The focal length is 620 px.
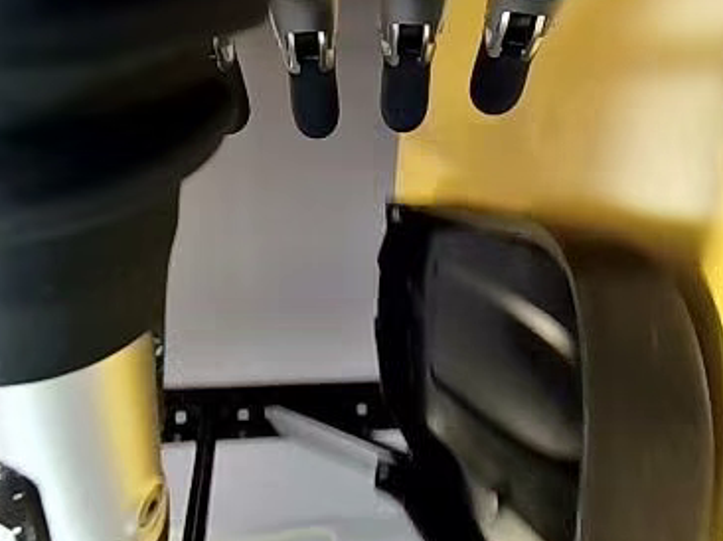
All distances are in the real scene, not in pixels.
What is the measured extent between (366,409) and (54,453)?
56.4 cm

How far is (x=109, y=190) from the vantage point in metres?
0.056

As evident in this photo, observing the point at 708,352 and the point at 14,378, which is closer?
the point at 14,378

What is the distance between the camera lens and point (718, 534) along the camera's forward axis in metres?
0.201

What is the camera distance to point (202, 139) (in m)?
0.062

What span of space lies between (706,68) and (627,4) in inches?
2.06

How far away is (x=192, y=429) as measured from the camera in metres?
0.630

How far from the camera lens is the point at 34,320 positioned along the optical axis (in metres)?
0.063

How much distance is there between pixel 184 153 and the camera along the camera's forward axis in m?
0.060

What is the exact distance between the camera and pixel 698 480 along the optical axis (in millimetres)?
191

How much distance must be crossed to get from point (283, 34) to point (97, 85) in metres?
0.116

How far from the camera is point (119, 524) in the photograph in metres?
0.085

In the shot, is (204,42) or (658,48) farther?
(658,48)

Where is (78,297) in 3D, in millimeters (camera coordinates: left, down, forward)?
(28, 3, 63)

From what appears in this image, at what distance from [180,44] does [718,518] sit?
0.715 ft

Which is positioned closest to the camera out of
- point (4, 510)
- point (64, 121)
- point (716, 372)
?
point (64, 121)

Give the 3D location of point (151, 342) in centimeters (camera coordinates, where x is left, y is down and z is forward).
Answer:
(2.5, 0.8, 7.5)

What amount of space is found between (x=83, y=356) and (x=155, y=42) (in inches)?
1.39

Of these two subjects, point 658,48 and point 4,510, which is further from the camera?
point 658,48

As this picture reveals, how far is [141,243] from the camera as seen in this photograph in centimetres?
6.4

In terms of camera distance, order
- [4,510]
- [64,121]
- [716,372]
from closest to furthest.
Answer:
1. [64,121]
2. [4,510]
3. [716,372]

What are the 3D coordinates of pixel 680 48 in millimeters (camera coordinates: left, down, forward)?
(-106, -74, 200)
